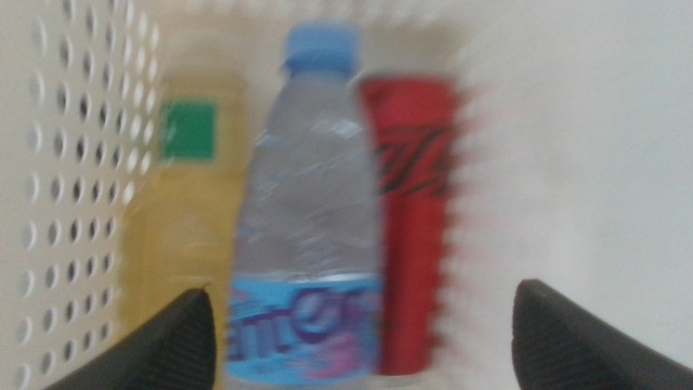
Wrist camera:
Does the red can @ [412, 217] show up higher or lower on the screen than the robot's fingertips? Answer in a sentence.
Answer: The red can @ [412, 217] is higher in the photo.
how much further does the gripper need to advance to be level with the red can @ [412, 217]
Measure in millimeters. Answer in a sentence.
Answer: For the fingertips to be even with the red can @ [412, 217], the arm must advance 120 mm.
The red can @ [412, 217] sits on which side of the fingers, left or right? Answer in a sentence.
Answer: To line up with the red can @ [412, 217], the gripper must shift right.
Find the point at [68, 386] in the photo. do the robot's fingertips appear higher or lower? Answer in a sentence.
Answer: The robot's fingertips are higher in the photo.
